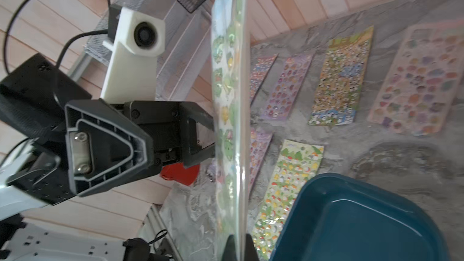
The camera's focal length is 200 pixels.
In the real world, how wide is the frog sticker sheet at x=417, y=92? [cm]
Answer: 10.4 cm, roughly.
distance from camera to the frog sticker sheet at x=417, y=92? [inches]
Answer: Around 12.5 in.
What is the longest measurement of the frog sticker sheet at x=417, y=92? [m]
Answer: I'd say 0.193 m.
